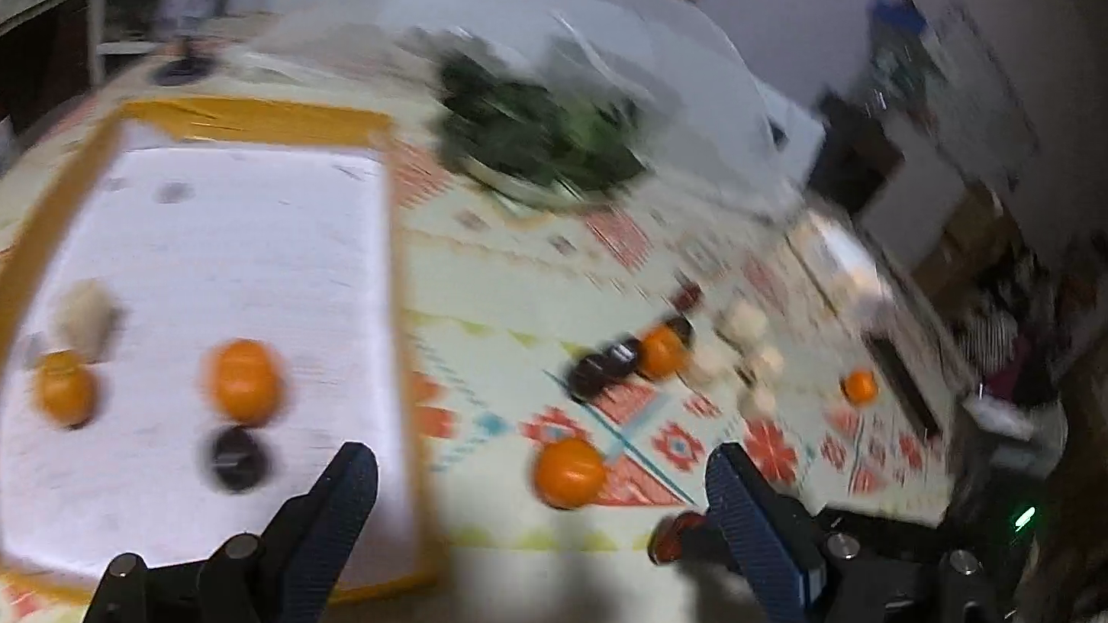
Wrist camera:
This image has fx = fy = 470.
An arrow in the image starts at the dark fruit seen at (x=234, y=458) and ends at the loose orange seen at (x=571, y=473). Ignoring vertical movement, which way does it point, right or left?
=> right
Suppose a toss meant for the dark fruit seen at (x=234, y=458) hit the loose orange seen at (x=571, y=473) instead. Did it go wide to the right or left of the target, as seen by the camera?
=> right
